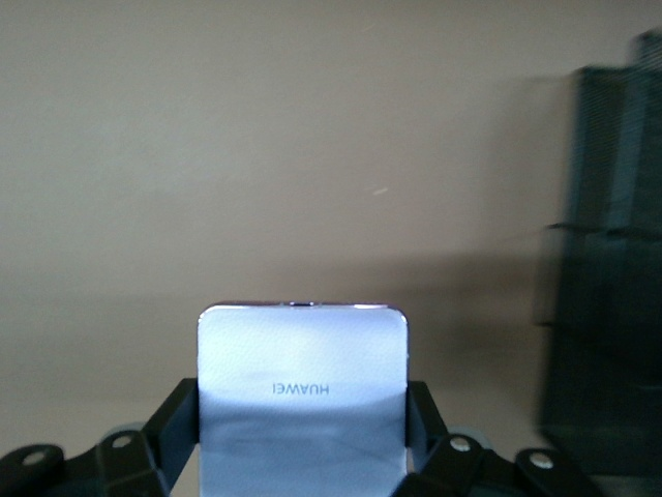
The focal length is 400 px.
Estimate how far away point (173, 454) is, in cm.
12.5
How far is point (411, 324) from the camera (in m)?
0.355
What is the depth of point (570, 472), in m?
0.096
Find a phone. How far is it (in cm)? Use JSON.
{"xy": [302, 382], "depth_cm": 13.6}
